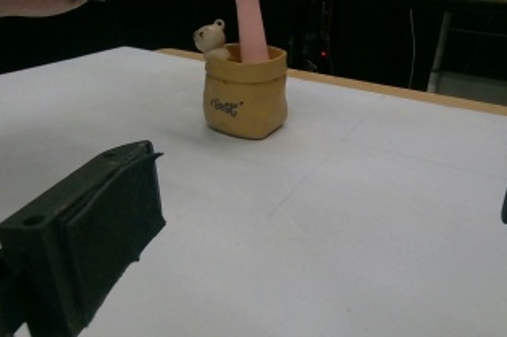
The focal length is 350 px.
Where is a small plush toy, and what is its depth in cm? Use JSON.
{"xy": [207, 36], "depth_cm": 31.1}
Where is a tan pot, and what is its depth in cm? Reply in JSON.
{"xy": [243, 100], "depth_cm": 31.9}
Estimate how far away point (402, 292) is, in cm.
18.7
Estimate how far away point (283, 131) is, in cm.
35.9
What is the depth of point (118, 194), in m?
0.07
